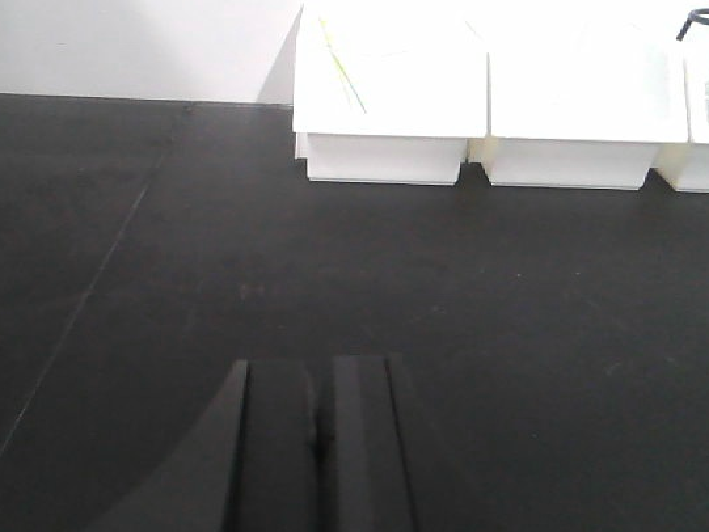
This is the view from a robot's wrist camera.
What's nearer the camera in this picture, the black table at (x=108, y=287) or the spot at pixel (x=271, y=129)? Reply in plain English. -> I'd say the black table at (x=108, y=287).
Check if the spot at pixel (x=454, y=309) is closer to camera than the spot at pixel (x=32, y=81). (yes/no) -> yes
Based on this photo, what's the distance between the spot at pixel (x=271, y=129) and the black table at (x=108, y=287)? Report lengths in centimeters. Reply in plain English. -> It's about 30.5 centimeters.
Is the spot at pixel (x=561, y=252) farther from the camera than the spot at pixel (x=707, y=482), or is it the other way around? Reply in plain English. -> The spot at pixel (x=561, y=252) sits farther back.
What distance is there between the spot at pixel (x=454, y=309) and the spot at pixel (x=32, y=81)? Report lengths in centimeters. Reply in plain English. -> Estimated: 57.7 centimeters.
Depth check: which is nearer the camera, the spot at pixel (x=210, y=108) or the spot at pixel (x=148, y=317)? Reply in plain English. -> Closer: the spot at pixel (x=148, y=317)
